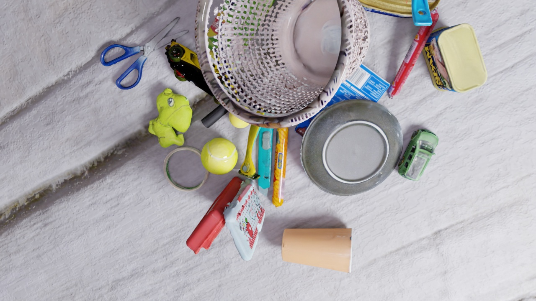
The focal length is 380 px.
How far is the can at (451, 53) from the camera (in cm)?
59.2
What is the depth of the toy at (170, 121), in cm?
69.3
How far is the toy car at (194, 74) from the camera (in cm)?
64.5
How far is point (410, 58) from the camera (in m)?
0.60
